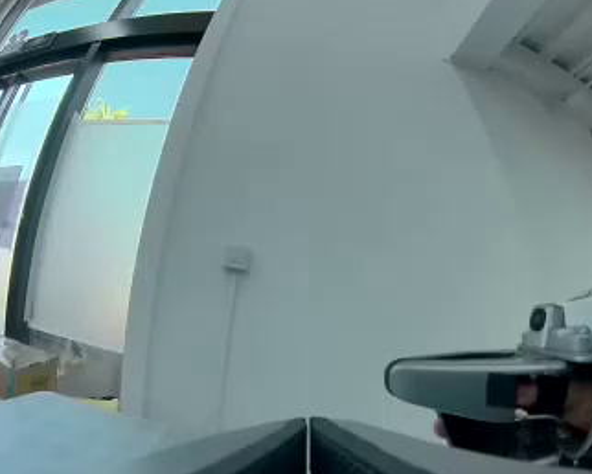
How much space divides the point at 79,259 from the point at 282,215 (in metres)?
1.227

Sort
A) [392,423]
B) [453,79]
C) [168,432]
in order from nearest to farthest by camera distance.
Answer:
[168,432], [392,423], [453,79]

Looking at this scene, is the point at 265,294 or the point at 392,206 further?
the point at 392,206

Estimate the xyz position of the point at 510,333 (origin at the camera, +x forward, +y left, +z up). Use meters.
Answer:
(0.956, -0.923, -0.385)

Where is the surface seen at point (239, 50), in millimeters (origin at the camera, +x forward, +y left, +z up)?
(1223, 265, 889)

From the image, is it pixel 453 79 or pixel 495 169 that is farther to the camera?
pixel 453 79

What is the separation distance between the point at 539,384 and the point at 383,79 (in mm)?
1398

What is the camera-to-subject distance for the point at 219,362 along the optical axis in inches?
35.21

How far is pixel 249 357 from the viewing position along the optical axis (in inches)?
35.58

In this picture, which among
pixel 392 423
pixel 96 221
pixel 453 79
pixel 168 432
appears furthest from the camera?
pixel 96 221

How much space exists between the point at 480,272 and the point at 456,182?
1.308ft

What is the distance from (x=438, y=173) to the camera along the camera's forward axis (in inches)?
43.60

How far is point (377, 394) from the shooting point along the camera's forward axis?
883mm

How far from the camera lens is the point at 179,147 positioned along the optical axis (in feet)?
3.515

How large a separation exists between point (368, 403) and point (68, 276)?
66.35 inches

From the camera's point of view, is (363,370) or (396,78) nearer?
(363,370)

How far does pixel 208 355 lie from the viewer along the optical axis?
89.9 centimetres

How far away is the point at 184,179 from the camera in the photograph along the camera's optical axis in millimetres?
1055

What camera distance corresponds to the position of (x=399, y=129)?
114.8 cm

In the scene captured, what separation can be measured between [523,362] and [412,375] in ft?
0.226

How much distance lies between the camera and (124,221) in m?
1.406

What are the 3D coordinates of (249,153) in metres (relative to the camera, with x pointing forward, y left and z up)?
(1.088, 0.183, 0.330)

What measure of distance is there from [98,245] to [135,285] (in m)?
0.688
